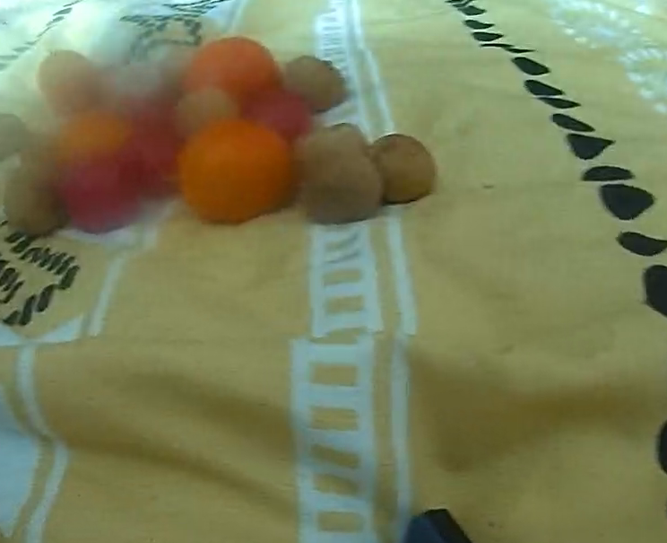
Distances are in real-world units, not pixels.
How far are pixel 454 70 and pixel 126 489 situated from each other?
20.8 cm

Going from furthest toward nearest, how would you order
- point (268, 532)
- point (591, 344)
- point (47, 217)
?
1. point (47, 217)
2. point (591, 344)
3. point (268, 532)

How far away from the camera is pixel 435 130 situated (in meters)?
0.19

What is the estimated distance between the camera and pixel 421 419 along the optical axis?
108 mm

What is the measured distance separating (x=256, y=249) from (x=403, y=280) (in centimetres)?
4.5

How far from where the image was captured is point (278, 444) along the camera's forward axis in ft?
0.34

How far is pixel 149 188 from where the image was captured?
7.24 inches

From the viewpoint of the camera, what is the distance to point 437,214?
0.519 ft

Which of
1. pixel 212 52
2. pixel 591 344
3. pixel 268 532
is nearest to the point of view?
pixel 268 532

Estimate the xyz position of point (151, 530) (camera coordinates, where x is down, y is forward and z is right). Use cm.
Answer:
(4.8, 8.9, -3.2)

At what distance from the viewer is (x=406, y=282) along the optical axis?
13.8cm

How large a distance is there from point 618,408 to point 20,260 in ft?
0.59

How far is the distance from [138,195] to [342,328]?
0.09 m

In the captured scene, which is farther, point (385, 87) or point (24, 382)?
point (385, 87)

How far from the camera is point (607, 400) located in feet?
0.34

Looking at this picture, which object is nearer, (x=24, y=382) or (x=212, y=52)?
(x=24, y=382)

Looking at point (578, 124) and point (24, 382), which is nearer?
point (24, 382)

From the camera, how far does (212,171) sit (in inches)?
6.64

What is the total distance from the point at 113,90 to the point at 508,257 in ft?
0.63

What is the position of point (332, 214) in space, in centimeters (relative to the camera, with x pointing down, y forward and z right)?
(-1.7, 16.0, 0.0)

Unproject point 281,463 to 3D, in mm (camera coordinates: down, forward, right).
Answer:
(37, 102, -9)

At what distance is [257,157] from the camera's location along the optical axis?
17.0 cm
